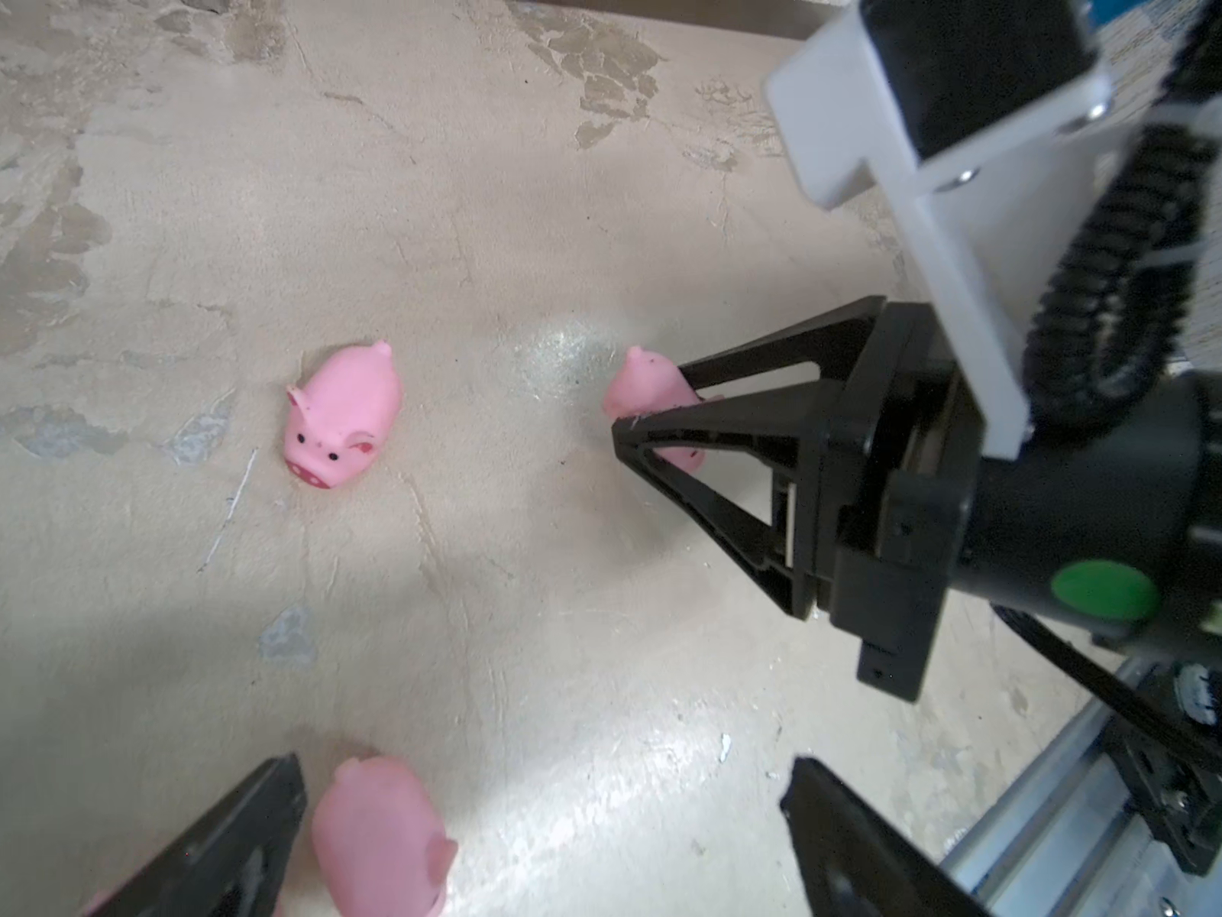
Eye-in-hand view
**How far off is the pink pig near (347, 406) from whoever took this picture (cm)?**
17 cm

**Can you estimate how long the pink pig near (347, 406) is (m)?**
0.04 m

